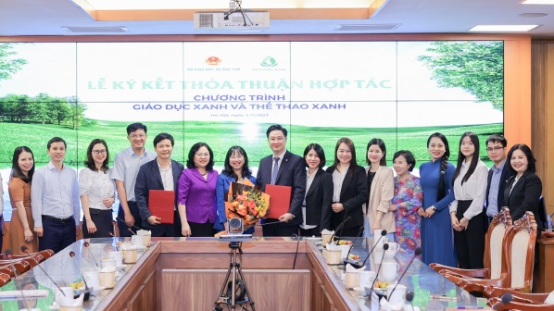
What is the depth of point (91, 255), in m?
5.141
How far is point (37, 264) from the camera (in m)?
3.814
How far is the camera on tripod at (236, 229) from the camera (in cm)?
564.5
